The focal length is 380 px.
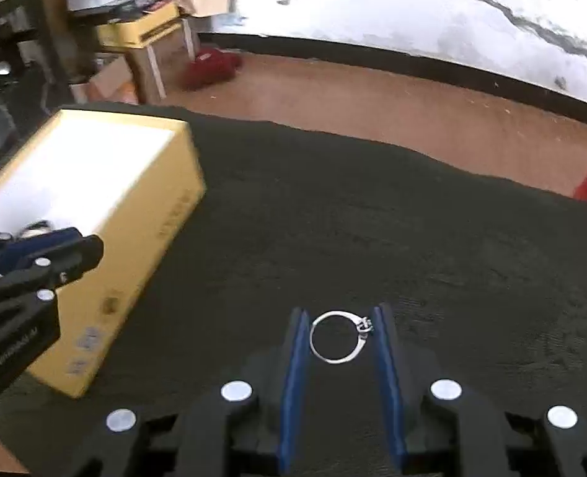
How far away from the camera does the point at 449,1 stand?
3.882ft

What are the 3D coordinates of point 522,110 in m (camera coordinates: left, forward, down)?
(-0.948, 1.322, -0.540)

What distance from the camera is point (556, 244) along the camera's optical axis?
0.393m

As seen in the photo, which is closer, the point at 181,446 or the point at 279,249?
the point at 181,446

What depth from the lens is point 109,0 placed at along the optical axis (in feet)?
3.704

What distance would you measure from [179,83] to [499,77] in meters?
1.383

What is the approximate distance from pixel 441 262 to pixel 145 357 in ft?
1.077

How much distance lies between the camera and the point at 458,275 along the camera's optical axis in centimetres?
38.2

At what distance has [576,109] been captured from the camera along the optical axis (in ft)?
4.063

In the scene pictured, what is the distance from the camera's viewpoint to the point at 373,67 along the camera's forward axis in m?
1.537

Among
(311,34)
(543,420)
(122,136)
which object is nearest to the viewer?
(543,420)

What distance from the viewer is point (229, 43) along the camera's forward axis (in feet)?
5.595

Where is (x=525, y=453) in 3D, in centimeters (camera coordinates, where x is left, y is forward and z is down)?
(-4.6, 5.9, 4.6)

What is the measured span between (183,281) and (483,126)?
128.5cm

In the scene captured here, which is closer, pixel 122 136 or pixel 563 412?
pixel 563 412

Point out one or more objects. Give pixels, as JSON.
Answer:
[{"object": "ring", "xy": [341, 338]}]

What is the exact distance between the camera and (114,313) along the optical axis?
1.180 feet

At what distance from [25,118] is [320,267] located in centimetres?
120.0
